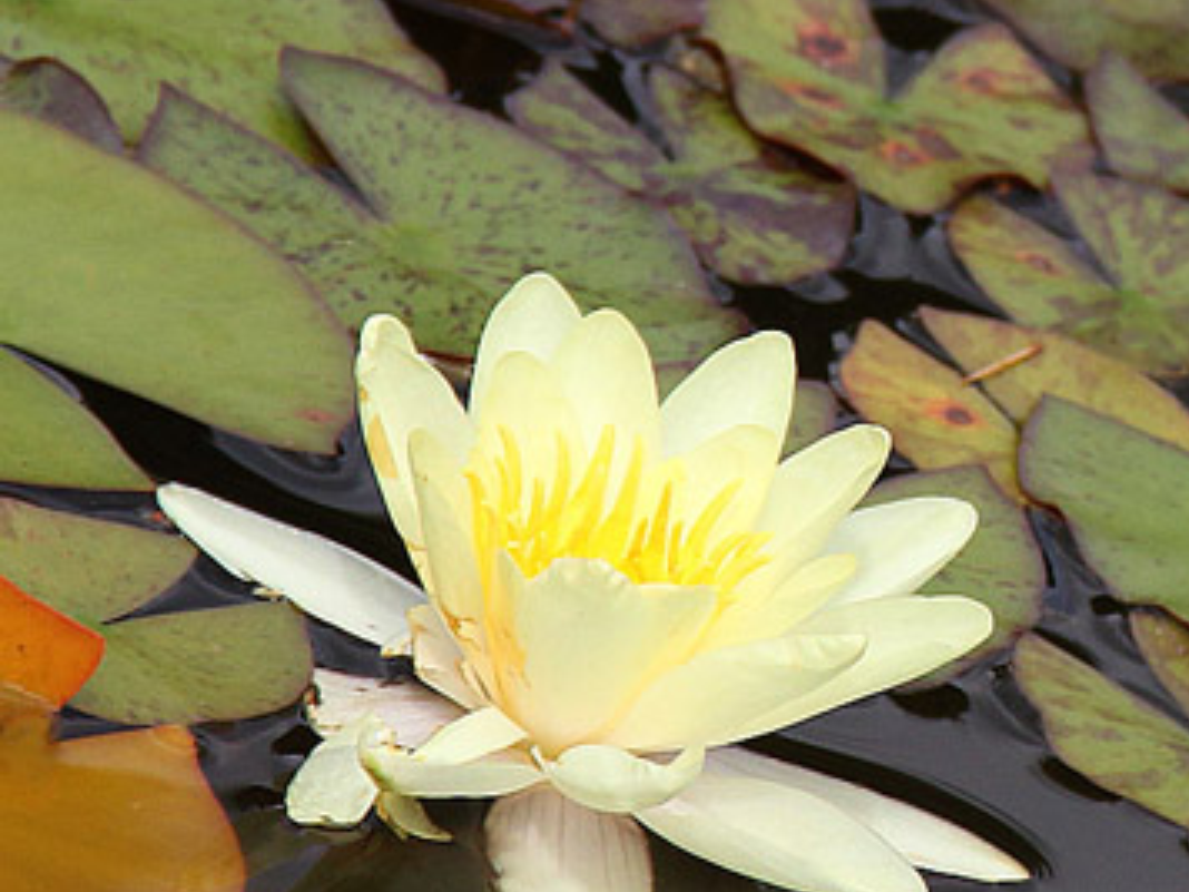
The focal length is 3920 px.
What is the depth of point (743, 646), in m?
0.48
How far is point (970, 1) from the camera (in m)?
0.63
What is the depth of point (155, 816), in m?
0.49
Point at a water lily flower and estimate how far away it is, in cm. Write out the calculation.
Pixel: (612, 623)
Edge pixels: (165, 489), (1020, 870)
Size in pixels = sqrt((1020 - 165)**2 + (870 - 489)**2) = 936 px
Actual size ~ 11.6 cm
Depth = focal length * actual size / size in pixels = 3920 * 11.6 / 936 = 48.6 cm
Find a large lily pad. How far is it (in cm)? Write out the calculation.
Pixel: (435, 208)
Edge pixels: (155, 121), (729, 315)
Size in pixels = sqrt((729 - 155)**2 + (315 - 121)**2) = 606 px
Actual size ~ 8.7 cm
Depth = focal length * actual size / size in pixels = 3920 * 8.7 / 606 = 56.3 cm
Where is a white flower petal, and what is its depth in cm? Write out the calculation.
Pixel: (295, 566)
Edge pixels: (158, 496), (405, 619)
Size in pixels = sqrt((405 - 158)**2 + (619 - 496)**2) = 276 px
Actual size ~ 3.5 cm
Depth = focal length * actual size / size in pixels = 3920 * 3.5 / 276 = 49.7 cm
